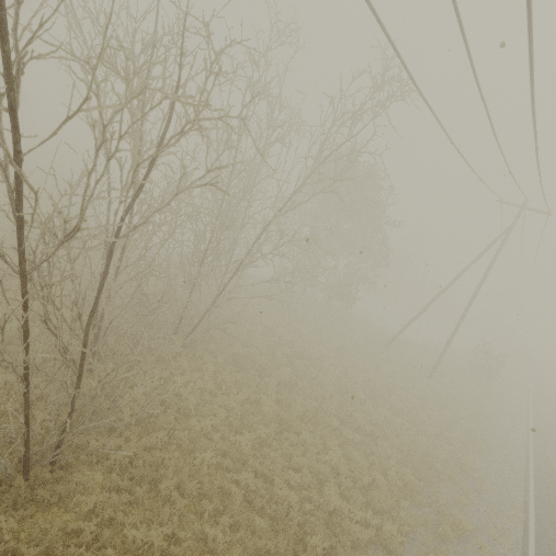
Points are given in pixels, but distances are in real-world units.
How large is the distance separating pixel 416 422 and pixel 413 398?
222 cm

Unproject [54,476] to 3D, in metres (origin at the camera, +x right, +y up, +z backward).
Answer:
(-4.60, -4.13, -7.03)

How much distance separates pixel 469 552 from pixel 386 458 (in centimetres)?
331

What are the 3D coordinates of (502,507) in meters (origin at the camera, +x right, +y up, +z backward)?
(8.57, -8.77, -12.46)

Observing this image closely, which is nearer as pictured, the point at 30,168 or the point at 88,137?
the point at 30,168

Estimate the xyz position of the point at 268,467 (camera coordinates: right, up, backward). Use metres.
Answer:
(-0.26, -5.29, -9.30)

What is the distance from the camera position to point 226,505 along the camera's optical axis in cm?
798

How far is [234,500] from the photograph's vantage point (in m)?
7.72

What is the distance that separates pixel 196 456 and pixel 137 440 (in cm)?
158

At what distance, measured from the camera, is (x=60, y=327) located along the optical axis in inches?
239

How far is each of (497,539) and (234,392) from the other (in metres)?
9.88

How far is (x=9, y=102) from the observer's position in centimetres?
339

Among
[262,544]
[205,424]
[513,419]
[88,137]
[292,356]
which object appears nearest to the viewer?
[262,544]

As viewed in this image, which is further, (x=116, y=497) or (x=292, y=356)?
(x=292, y=356)

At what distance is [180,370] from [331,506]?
21.8 feet

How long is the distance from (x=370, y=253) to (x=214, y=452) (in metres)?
20.6

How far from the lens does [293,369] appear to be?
16.4m

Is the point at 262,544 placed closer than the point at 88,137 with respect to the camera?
Yes

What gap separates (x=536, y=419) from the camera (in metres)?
23.8

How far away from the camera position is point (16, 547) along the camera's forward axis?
568cm

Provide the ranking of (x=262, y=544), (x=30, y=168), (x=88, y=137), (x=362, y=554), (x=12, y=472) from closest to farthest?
(x=12, y=472) < (x=262, y=544) < (x=362, y=554) < (x=30, y=168) < (x=88, y=137)

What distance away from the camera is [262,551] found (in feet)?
23.8

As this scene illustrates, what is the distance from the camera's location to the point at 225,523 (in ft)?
24.5
